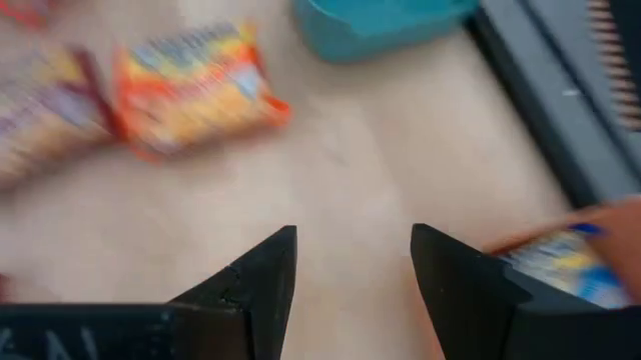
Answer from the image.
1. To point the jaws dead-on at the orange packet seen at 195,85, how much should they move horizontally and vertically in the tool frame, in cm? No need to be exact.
In the tool frame, pointing the fingers straight at the orange packet seen at 195,85 calls for a shift of 13 centimetres to the left and 3 centimetres up.
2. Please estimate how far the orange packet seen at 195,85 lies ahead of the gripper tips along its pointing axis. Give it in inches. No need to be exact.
Roughly 8 inches.
